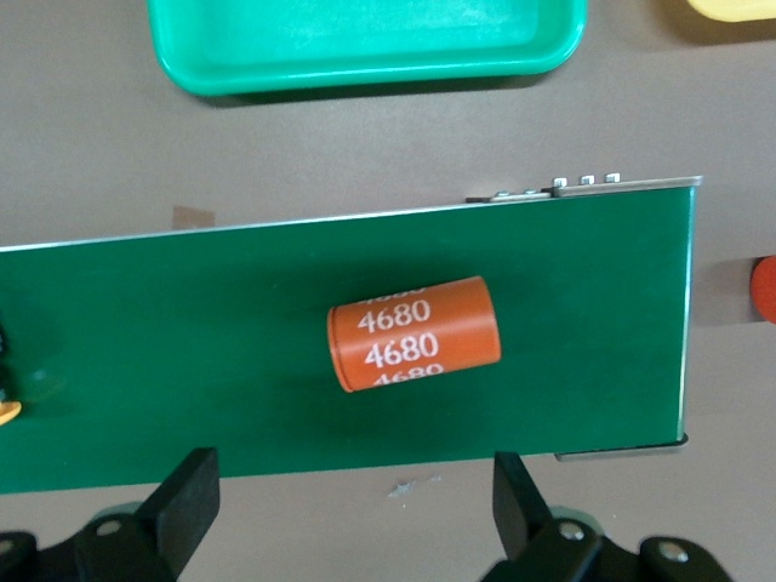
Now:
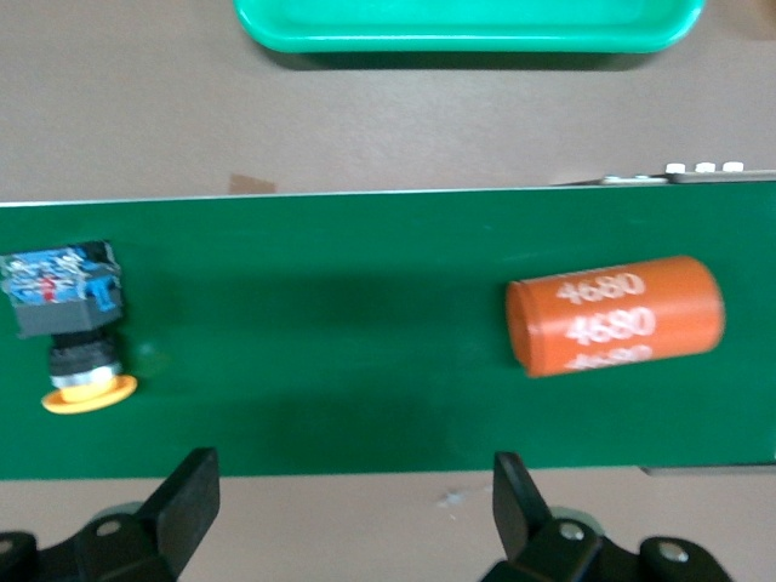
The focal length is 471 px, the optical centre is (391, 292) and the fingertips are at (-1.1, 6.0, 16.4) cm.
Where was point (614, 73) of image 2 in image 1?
[516, 90]
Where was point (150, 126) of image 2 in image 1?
[97, 167]
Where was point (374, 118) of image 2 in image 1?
[298, 146]
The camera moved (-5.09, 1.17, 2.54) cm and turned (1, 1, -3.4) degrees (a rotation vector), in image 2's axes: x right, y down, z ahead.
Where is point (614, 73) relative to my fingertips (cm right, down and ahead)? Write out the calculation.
Match in image 1: (516, 90)
Lens distortion: small
Corrected for the turn = (516, 90) rotated by (-1, -1, 3.4) degrees = (518, 108)
Shift in x = 518 - 614 = -96 px
Pixels from centre = 518 - 391 = 127 px
Depth = (focal length * move right - pixels from centre * move ahead) / shift = (471 * (-5.09) - 127 * 2.54) / (-96) = (-2397.39 - 322.58) / (-96) = -2719.97 / (-96) = 28.3 cm
Right of the camera: about 13.6 cm
Down from the camera: about -13.4 cm
Offset = (right, down, depth) - fingertips = (13.6, -13.4, 28.3) - (-1.1, 6.0, 16.4) = (14.7, -19.4, 11.9) cm
If I closed now, would that point be between the fingertips? no
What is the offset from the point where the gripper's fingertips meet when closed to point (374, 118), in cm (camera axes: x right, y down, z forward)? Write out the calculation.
Match in image 1: (298, 146)
Lens distortion: small
Corrected for the turn = (298, 146) rotated by (-1, -1, 3.4) degrees = (299, 149)
Shift in x = 299 - 374 = -75 px
Pixels from centre = 299 - 391 = -92 px
Depth = (focal length * move right - pixels from centre * move ahead) / shift = (471 * (-5.09) - (-92) * 2.54) / (-75) = (-2397.39 - (-233.68)) / (-75) = -2163.71 / (-75) = 28.8 cm
Right of the camera = (x - centre x) * depth / focal length = (374 - 391) * 28.8 / 471 = -1.0 cm
Down from the camera = (y - centre y) * depth / focal length = (118 - 292) * 28.8 / 471 = -10.6 cm
Offset = (right, down, depth) - fingertips = (-1.0, -10.6, 28.8) - (-1.1, 6.0, 16.4) = (0.1, -16.6, 12.4) cm
If I closed now, would that point be between the fingertips? no
